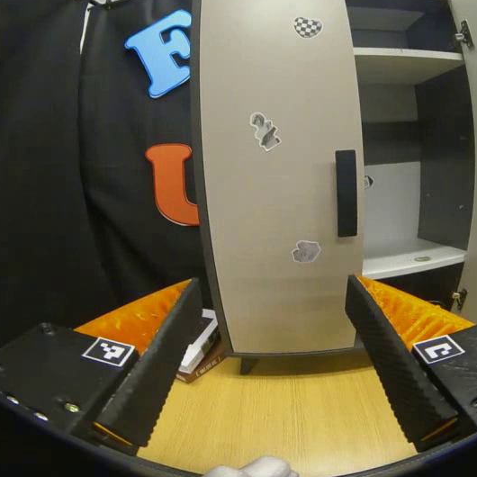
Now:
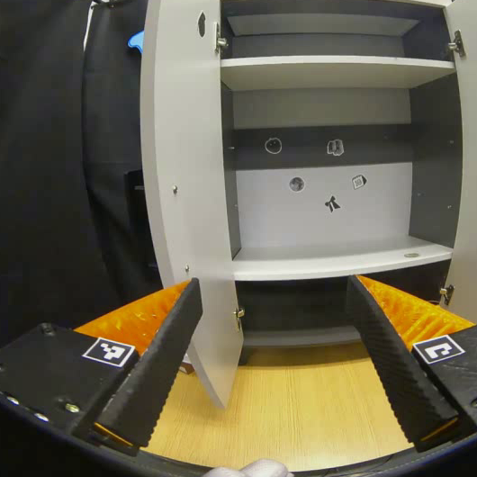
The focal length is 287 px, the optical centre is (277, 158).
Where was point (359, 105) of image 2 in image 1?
[367, 107]
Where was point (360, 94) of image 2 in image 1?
[368, 97]
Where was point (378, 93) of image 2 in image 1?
[385, 95]
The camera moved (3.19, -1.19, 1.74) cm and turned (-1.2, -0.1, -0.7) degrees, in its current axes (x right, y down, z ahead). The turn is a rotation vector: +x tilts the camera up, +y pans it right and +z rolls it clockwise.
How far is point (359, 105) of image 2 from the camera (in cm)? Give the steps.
Match in image 1: (367, 107)
Lens distortion: too large to triangulate
Estimated depth ≈ 70.3 cm
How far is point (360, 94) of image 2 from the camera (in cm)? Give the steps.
Match in image 1: (368, 97)
Lens distortion: too large to triangulate
Estimated depth ≈ 70.0 cm
